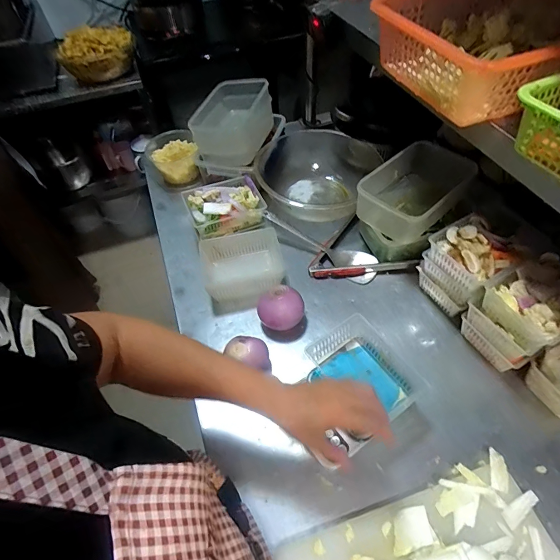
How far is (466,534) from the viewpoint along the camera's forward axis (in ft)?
1.531

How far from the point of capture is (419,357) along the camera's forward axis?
63.6cm

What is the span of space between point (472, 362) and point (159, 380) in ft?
1.719

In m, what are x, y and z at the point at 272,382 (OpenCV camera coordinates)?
(-0.009, 0.125, 0.439)

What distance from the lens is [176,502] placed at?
246 millimetres

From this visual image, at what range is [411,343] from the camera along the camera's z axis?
0.651 m

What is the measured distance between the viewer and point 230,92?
0.970 metres

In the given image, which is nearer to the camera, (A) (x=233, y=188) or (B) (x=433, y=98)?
(B) (x=433, y=98)

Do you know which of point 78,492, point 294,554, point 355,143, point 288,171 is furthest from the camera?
point 288,171

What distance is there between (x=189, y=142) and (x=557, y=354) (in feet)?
3.189

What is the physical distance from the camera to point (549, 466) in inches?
20.83

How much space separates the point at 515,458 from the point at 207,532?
49.6cm

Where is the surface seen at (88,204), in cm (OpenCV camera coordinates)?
(-126.0, -49.8, 237.8)

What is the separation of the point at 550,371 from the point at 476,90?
1.372 feet

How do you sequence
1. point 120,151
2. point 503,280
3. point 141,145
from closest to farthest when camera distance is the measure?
point 503,280, point 141,145, point 120,151

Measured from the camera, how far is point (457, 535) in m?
0.468

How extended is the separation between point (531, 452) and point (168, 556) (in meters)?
0.554

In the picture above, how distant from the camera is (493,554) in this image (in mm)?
452

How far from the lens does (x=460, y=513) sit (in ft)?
1.568

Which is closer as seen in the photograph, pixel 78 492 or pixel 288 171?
pixel 78 492

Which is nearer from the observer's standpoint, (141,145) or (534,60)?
(534,60)

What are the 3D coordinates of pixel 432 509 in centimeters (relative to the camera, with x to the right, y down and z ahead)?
(20.6, 31.0, 48.8)

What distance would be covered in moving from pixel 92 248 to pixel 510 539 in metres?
2.499
